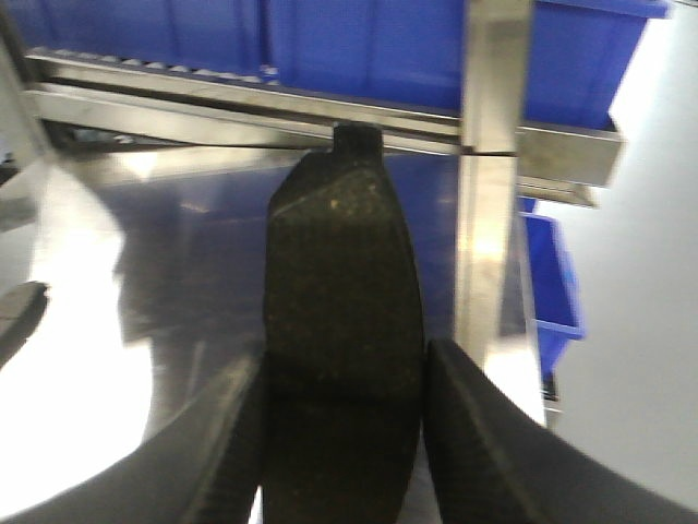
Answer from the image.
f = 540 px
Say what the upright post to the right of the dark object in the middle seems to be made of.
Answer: It seems to be made of shiny metal.
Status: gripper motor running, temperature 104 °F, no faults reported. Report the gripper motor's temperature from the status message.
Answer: 104 °F
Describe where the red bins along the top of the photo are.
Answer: The bins at the top are blue, not red.
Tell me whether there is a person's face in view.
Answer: No, there isn't.
How far into the scene is the spot at pixel (312, 507), counting from the camera in inches?
Answer: 4.7
If I'm looking through this camera, how far away is the spot at (633, 328) in inches?
Answer: 59.7
how far away is the spot at pixel (65, 423) from the camera in this shot
Use inches.
Answer: 15.2
